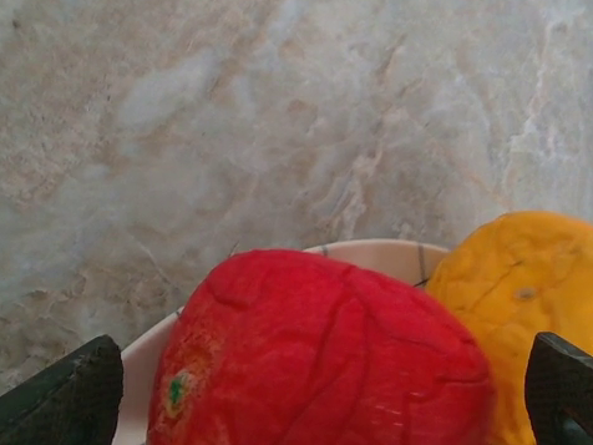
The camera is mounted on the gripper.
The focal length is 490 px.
1. Is pulling the orange fruit at column 569, row 314 to the right in the photo a way to move it away from the red fruit at column 319, row 384?
Yes
2. Tap the orange fruit at column 569, row 314 on its right side, camera view. Does the orange fruit at column 569, row 314 end up closer or farther, relative to the red fruit at column 319, row 384?
Closer
